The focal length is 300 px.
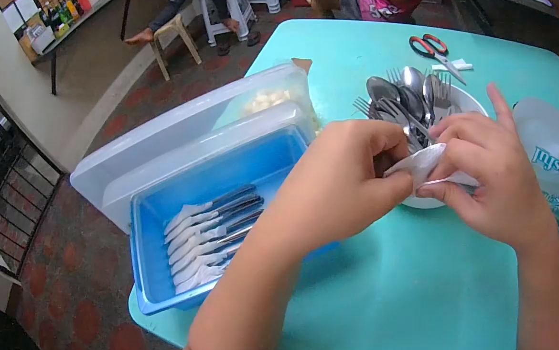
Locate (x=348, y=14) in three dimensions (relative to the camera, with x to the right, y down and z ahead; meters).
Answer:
(0.300, -0.748, 1.189)

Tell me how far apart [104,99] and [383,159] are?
2446mm

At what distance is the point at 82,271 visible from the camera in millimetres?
1307

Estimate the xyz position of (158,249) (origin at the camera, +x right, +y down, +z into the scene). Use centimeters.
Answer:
(-19.3, 11.5, 42.5)

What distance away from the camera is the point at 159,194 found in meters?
0.461

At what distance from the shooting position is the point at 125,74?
214.8 cm

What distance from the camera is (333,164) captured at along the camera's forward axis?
0.185 metres

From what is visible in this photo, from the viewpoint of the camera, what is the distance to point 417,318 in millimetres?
317

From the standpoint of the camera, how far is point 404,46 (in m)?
0.647

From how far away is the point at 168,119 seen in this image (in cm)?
30.0

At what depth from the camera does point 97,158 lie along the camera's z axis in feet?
0.922

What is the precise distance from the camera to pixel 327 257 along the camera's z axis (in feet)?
1.327

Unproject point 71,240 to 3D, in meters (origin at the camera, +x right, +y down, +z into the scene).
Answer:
(-1.318, 0.390, 1.467)
